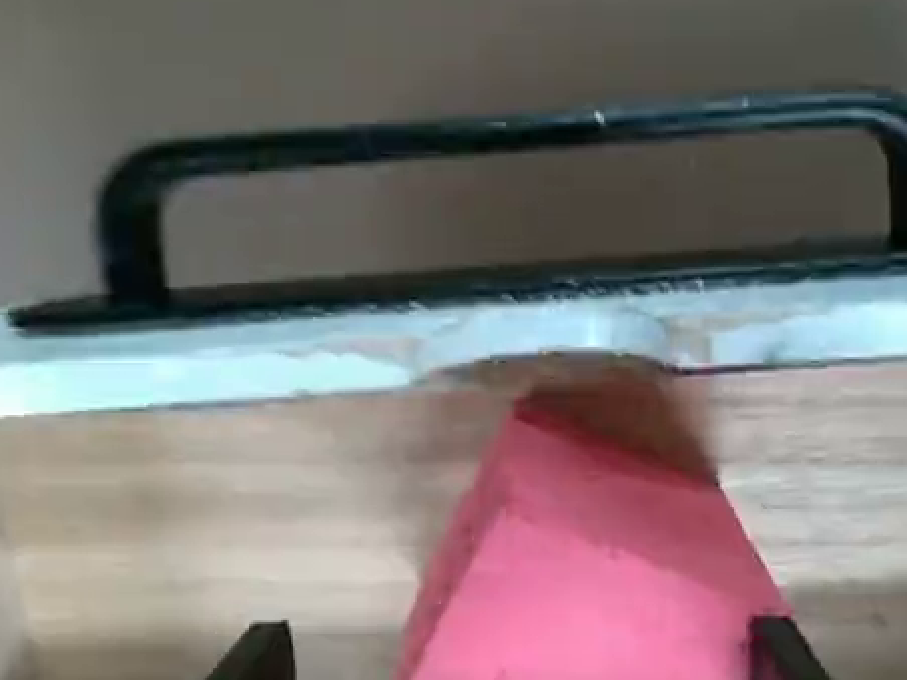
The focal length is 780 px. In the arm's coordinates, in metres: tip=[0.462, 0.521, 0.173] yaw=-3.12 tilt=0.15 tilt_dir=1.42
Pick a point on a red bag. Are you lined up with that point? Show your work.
Red bag: at (582, 630)
Going straight down, the gripper lands at: (529, 622)
Gap right in the image ≈ 0.011 m
Gap up in the image ≈ 0.010 m
Image right, in the arm's axes = (cos(yaw), sin(yaw)) = (cos(-3.12), sin(-3.12)) = (-1.000, -0.022)
Image up, in the arm's axes = (-sin(yaw), cos(yaw)) = (0.022, -1.000)
Move = gap right · image right + gap up · image up = 0.011 · (-1.000, -0.022) + 0.010 · (0.022, -1.000) = (-0.011, -0.010) m
Target = tip + move = (0.462, 0.521) + (-0.011, -0.010) = (0.451, 0.511) m
Length of the move = √((-0.011)² + (-0.010)²) = 0.015 m
Lined up (within 0.02 m)? 0.015 < 0.02, so yes
